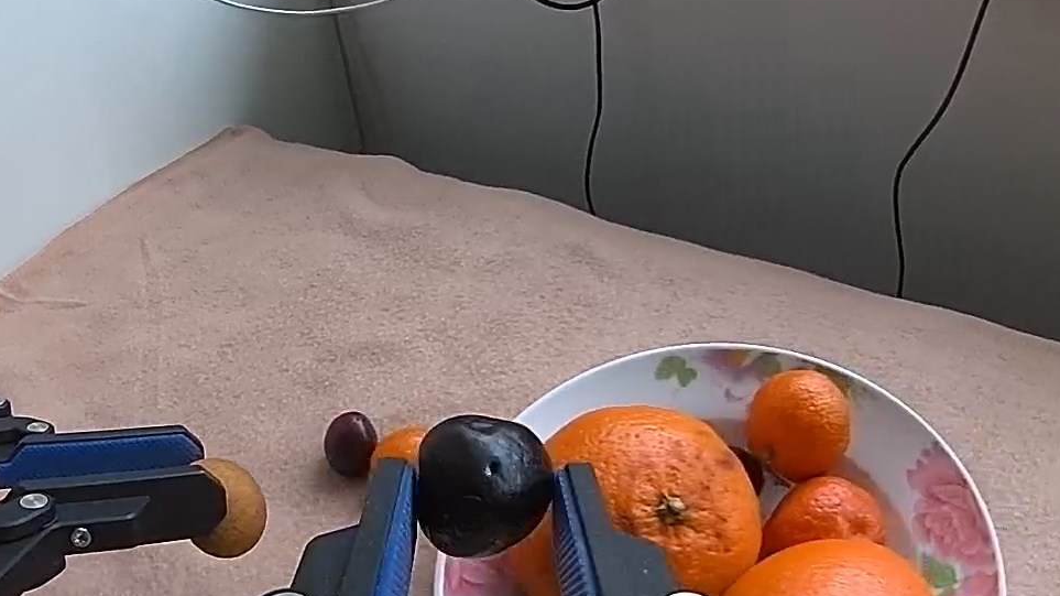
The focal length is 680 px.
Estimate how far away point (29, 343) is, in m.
0.344
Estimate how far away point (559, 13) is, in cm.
44.5
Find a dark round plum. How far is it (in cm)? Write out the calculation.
Pixel: (483, 498)
Edges: (484, 415), (484, 556)
Size in the image = 556 - 415 = 141 px
True size: about 2.5 cm
Depth = focal length * true size / size in the image = 680 * 2.5 / 141 = 12.1 cm
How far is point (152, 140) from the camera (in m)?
0.466
